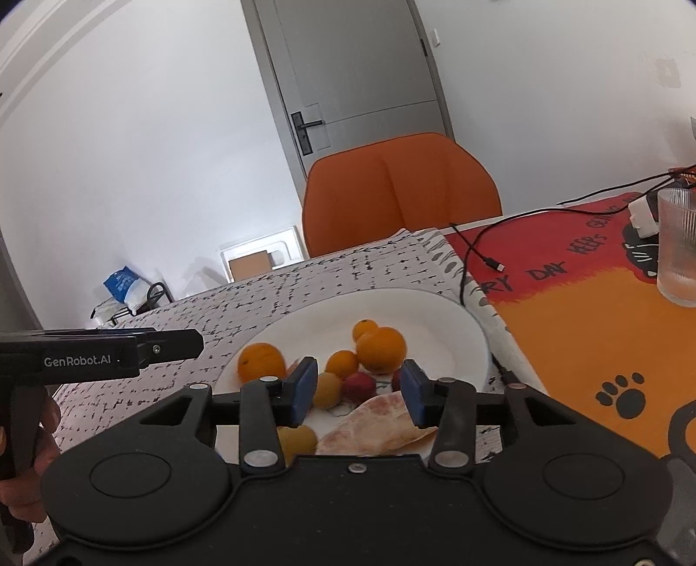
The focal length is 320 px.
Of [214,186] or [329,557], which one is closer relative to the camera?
[329,557]

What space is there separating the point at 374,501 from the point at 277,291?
0.428m

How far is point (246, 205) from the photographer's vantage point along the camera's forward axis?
1.684 metres

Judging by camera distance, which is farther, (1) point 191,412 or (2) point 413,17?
(2) point 413,17

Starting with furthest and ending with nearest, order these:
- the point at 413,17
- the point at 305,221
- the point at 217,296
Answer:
1. the point at 413,17
2. the point at 305,221
3. the point at 217,296

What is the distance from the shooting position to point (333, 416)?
8.80 inches

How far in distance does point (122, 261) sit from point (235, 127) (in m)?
1.165

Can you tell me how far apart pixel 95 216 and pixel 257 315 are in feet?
6.739

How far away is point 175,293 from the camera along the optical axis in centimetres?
186.9

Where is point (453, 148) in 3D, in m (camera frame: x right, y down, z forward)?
(0.239, -0.347, 0.738)

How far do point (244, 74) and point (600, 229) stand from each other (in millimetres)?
1723

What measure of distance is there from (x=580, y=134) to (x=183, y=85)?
184.6cm

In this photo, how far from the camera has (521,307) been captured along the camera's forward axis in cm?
28.9

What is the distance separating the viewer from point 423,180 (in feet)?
2.515

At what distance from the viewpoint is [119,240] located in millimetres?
1685

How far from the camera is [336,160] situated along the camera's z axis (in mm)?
763

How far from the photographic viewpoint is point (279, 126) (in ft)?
4.925

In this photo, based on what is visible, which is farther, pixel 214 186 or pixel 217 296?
pixel 214 186

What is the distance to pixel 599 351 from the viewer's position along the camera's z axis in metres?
0.204

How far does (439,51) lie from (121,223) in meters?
2.089

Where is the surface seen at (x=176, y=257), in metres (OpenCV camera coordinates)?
(-1.109, -0.183, 1.773)

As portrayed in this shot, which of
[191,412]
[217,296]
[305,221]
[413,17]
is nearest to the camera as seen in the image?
[191,412]

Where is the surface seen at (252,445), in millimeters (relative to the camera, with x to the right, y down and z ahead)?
(-22, 33, 60)
